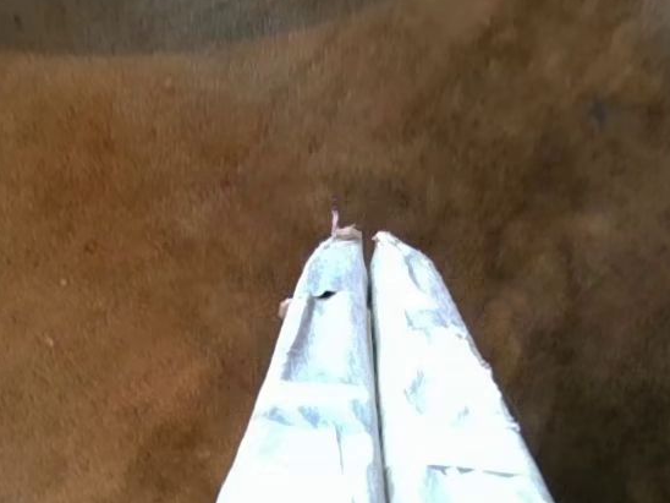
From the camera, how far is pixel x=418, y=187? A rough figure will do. 57 centimeters
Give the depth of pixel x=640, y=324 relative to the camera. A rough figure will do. 58 centimeters
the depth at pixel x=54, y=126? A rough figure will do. 57 centimeters
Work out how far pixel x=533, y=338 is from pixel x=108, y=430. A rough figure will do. 31 centimeters
